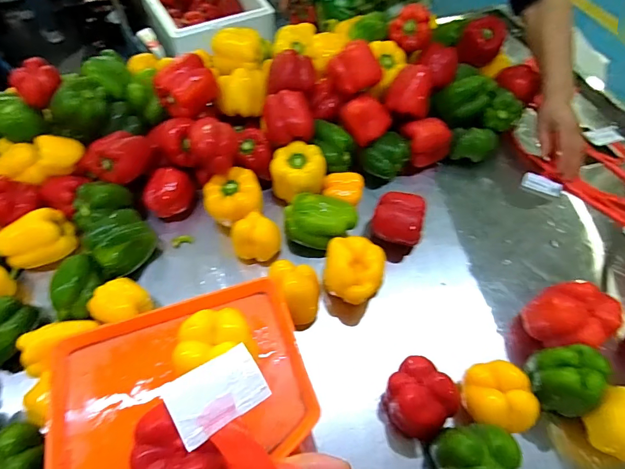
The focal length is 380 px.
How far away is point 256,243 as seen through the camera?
0.628 meters

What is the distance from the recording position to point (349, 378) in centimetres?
65.1

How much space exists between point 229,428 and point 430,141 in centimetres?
65.2

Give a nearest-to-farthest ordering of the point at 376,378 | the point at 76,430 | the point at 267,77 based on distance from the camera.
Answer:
1. the point at 76,430
2. the point at 376,378
3. the point at 267,77

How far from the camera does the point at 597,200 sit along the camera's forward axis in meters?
0.752

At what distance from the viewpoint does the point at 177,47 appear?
3.898ft

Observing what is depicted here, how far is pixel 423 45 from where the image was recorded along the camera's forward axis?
2.549 ft

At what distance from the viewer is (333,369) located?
0.654 metres

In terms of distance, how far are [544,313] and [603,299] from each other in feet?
0.230

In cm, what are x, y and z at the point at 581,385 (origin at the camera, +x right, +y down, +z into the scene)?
(32.1, 18.1, 48.3)

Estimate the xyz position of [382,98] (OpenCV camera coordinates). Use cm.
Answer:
(13.4, -26.4, 75.8)

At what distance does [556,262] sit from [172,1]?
161.6 centimetres

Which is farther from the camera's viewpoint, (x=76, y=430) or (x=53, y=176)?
(x=53, y=176)

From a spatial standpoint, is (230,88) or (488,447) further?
(230,88)

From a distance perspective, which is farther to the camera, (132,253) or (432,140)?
(432,140)

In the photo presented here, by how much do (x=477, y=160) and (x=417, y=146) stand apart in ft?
0.453

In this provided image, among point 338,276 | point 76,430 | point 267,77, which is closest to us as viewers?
point 76,430

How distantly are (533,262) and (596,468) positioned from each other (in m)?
0.296

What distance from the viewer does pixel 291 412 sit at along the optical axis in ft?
1.408

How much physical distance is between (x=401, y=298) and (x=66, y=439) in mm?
511

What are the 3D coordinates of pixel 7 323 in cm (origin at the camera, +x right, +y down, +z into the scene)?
(-45.6, 13.3, 54.3)

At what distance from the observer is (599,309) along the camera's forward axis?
0.537 meters

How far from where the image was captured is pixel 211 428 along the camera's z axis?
227 millimetres
